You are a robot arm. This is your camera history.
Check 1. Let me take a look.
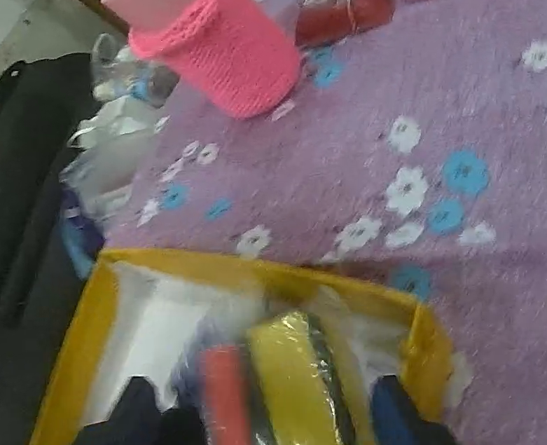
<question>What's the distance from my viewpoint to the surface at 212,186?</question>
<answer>Around 29.7 cm.</answer>
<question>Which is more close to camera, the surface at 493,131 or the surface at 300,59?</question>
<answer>Going with the surface at 493,131.</answer>
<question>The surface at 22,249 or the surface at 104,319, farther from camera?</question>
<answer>Probably the surface at 22,249.</answer>
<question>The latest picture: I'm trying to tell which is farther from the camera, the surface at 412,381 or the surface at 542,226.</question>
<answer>The surface at 542,226 sits farther back.</answer>
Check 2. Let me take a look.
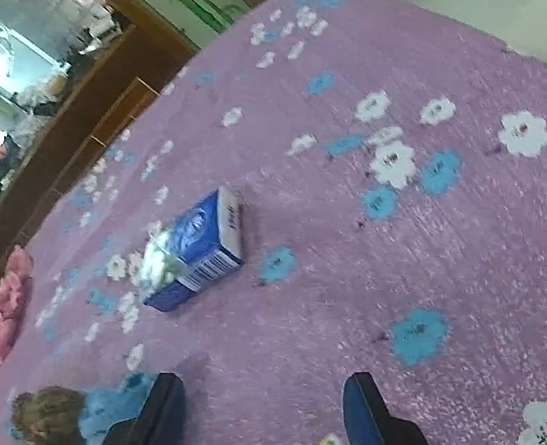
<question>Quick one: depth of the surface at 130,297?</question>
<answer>The depth is 30.9 cm.</answer>
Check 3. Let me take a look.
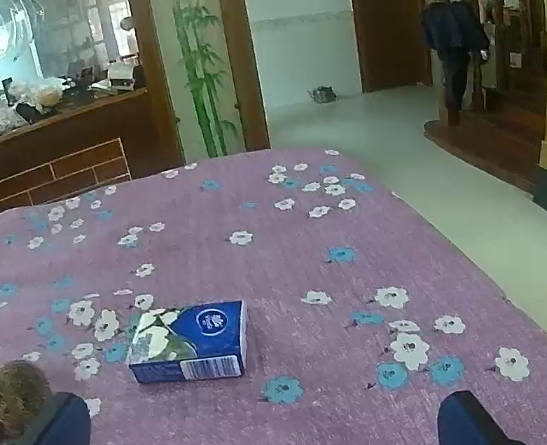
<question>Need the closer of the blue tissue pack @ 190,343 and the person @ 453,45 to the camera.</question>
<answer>The blue tissue pack, it seems.</answer>
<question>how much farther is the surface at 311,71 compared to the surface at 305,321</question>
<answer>Something like 381.6 cm.</answer>
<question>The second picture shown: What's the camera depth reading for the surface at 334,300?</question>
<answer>It's 17.5 cm away.</answer>
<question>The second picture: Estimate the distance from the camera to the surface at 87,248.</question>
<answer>43.6 cm, roughly.</answer>
